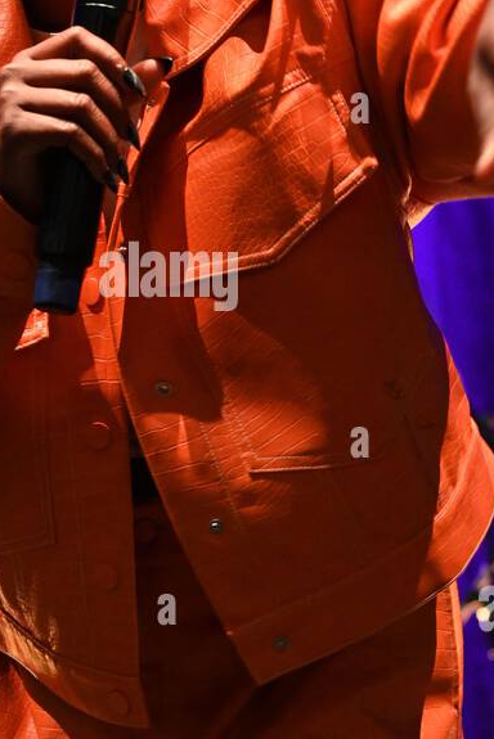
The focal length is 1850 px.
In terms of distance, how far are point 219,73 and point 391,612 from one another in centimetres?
43

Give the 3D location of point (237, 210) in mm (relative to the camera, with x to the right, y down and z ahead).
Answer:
(-7, -118, 1371)

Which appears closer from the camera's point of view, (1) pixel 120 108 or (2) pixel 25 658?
(1) pixel 120 108

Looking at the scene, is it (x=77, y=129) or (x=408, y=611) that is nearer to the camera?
(x=77, y=129)

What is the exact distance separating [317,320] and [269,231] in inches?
3.0

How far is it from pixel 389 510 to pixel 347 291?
17cm

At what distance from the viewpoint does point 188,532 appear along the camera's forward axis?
4.46 ft

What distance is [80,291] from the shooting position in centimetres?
128

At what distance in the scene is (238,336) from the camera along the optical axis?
4.50 ft

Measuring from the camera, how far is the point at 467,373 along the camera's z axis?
3691 mm

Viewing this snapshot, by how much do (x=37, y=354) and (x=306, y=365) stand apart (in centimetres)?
21

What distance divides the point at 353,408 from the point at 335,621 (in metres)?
0.16

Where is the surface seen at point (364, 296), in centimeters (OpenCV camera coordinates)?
(9, -6, 140)

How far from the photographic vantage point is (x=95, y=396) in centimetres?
140

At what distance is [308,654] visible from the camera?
137 centimetres

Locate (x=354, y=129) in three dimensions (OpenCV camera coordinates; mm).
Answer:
(82, -184, 1415)

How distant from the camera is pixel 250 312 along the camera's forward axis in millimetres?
1372

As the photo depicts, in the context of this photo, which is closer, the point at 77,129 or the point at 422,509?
the point at 77,129

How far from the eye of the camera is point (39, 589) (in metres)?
1.40

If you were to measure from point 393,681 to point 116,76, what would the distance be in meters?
0.53

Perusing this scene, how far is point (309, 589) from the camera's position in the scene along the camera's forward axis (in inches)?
53.8
